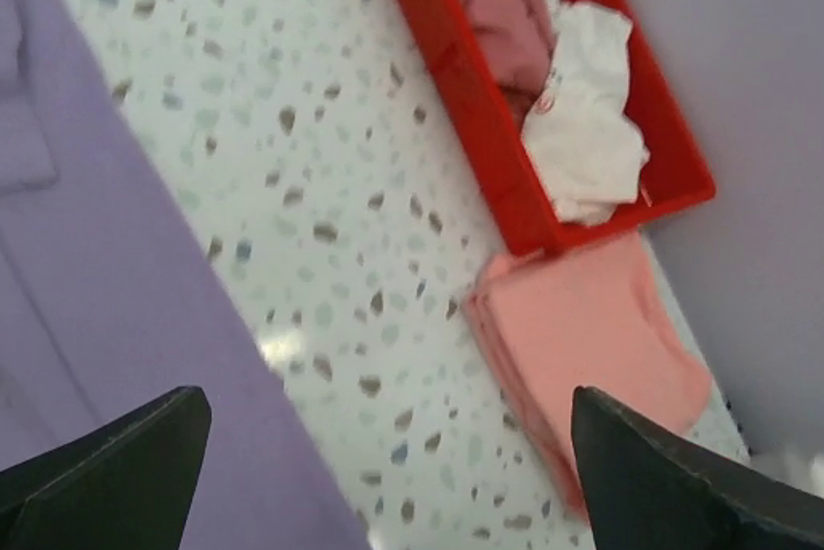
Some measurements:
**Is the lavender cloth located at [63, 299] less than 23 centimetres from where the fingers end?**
no

